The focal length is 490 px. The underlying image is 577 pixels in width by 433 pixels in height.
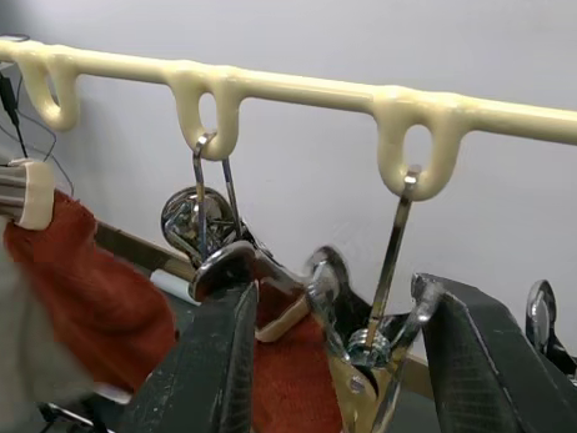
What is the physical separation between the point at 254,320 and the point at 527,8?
0.683 m

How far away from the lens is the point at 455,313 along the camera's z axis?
8.3 cm

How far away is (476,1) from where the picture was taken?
649mm

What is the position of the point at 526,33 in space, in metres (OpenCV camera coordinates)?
(0.314, -0.241, 0.639)

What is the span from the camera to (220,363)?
70mm

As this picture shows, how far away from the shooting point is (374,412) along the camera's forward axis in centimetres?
11.1

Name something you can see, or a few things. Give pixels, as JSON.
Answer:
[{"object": "metal clip", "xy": [375, 361]}]

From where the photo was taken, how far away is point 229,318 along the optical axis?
80 millimetres

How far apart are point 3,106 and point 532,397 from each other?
1.060m

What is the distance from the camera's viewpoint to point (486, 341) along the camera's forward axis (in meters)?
0.072

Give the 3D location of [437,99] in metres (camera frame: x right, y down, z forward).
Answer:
(0.031, -0.024, 0.100)

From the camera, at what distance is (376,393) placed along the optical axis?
0.352 feet

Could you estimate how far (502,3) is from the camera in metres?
0.636
